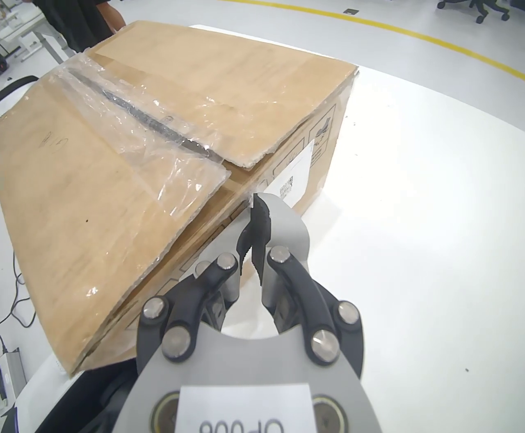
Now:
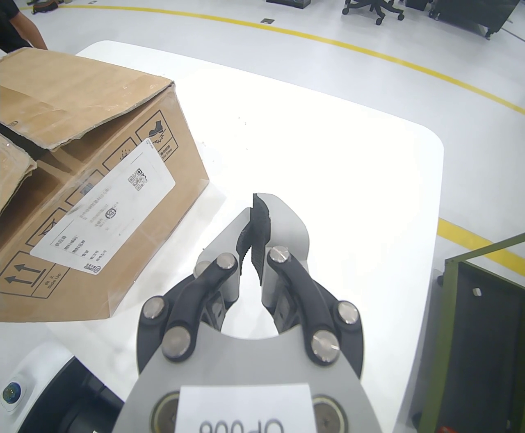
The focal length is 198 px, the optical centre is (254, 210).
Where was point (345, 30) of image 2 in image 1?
[438, 25]
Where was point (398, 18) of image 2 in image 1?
[503, 18]
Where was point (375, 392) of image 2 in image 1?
out of view
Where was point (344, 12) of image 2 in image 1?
[440, 6]
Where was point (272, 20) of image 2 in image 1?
[356, 11]
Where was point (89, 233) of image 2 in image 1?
hidden
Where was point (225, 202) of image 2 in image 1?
[341, 218]
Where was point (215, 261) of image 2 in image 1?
on the gripper
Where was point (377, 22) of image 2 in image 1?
[478, 20]
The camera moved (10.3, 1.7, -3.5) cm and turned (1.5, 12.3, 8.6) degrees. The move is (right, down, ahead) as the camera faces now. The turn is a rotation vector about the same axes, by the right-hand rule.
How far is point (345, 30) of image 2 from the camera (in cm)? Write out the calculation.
Same point in image 1: (438, 25)
Lens distortion: too large to triangulate
Depth ≈ 177.2 cm
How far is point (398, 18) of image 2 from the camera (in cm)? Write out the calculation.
Same point in image 1: (503, 18)
Lens distortion: too large to triangulate
Depth ≈ 190.4 cm
